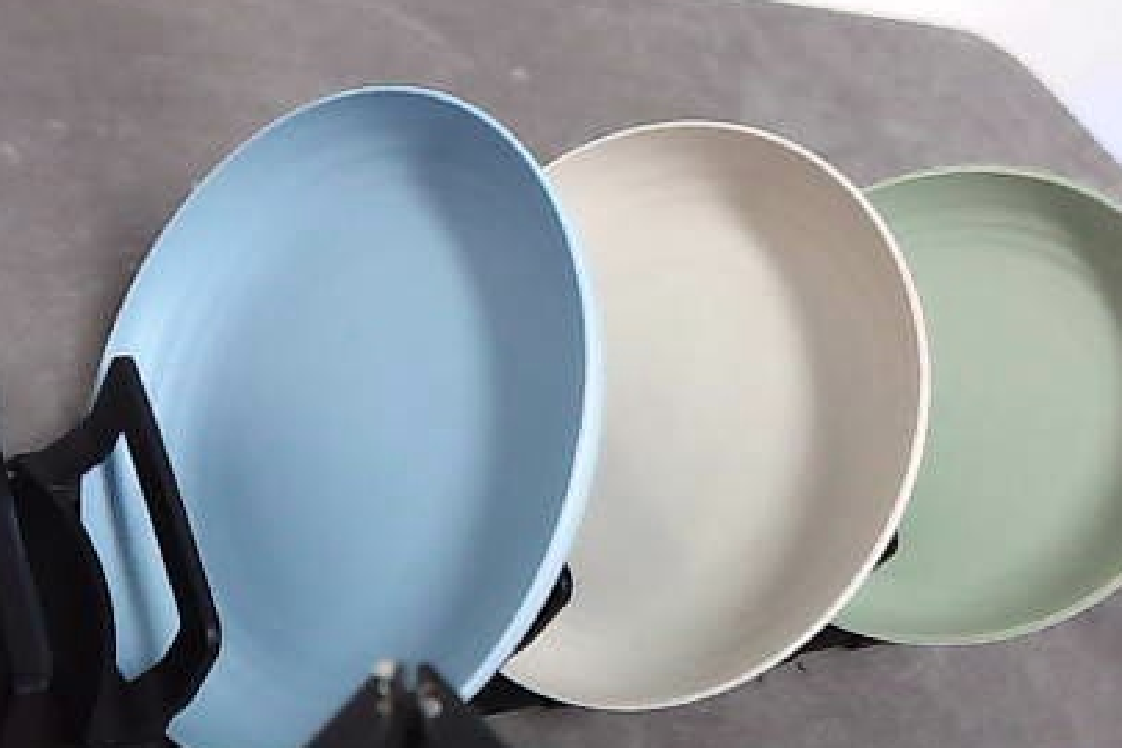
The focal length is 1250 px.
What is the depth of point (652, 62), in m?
0.81
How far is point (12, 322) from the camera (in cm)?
47.8
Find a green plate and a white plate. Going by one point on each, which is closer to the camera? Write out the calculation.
Green plate: pixel (1070, 333), depth ≈ 50.0 cm
White plate: pixel (763, 333), depth ≈ 41.3 cm
Comparison: 41.3 < 50.0
Closer: white plate
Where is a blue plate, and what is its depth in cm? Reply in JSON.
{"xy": [358, 325], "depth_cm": 38.8}
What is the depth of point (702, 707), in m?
0.48
